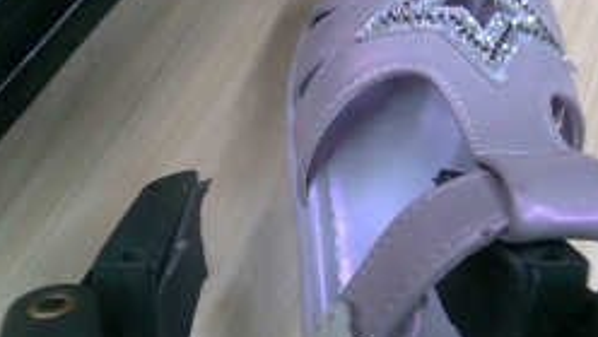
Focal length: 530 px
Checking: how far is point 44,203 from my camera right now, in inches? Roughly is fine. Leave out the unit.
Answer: 6
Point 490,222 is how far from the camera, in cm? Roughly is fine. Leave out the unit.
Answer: 7
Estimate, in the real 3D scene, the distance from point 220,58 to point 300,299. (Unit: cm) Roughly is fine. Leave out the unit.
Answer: 8
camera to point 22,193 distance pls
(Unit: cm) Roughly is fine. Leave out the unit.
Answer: 14
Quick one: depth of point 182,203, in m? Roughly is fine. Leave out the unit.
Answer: 0.09
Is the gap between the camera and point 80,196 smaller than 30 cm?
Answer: yes
